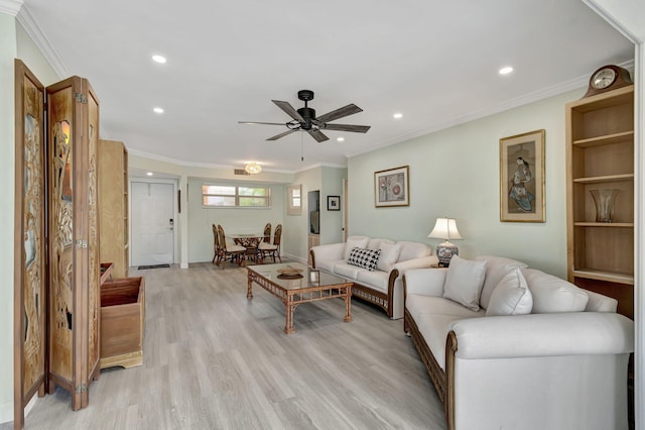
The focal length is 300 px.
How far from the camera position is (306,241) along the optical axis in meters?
7.88

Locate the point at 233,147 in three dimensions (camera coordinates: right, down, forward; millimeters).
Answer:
(-1640, -1232, 5570)

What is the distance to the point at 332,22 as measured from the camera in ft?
6.56

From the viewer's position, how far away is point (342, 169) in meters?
7.55

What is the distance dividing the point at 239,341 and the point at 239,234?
17.5ft

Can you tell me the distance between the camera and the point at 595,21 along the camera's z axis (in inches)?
78.5

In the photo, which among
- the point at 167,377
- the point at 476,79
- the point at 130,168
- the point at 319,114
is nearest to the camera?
the point at 167,377

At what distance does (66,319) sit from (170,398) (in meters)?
0.87

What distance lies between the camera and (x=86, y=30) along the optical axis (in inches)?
82.7

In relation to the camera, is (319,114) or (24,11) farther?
(319,114)

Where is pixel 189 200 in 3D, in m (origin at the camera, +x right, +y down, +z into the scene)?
(-3.42, -0.38, 7.83)

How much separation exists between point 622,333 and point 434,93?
98.7 inches

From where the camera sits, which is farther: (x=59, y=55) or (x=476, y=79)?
(x=476, y=79)

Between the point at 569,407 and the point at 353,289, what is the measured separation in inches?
110

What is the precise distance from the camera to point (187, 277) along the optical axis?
611 cm

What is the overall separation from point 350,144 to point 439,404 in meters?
4.26

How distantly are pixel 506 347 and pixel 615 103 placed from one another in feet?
7.99

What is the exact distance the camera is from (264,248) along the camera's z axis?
739 cm

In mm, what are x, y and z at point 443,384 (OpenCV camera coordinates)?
(712, 990, 1777)

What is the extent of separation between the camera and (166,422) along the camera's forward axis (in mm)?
1844

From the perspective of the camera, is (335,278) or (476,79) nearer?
(476,79)

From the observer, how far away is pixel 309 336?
3139mm

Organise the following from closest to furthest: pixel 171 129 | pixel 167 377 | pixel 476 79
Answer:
pixel 167 377
pixel 476 79
pixel 171 129
